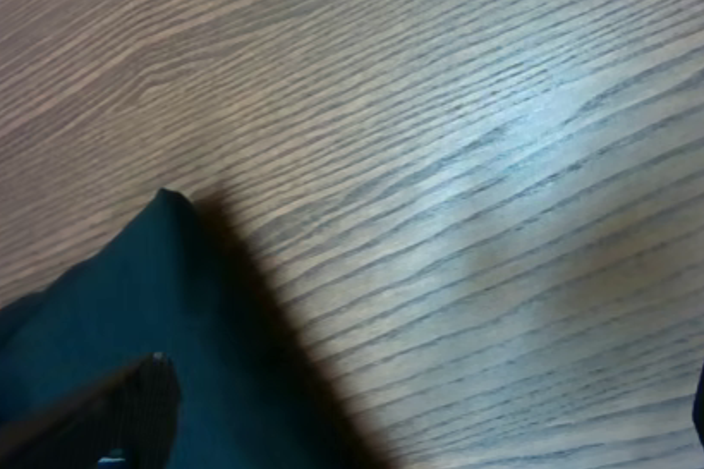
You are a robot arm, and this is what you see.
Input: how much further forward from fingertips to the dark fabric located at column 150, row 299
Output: Still 0.107 m.
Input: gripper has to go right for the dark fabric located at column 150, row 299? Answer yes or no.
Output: No
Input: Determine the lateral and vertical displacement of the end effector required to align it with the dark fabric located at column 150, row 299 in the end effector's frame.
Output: Move the gripper 0.114 m left and 0.064 m down.
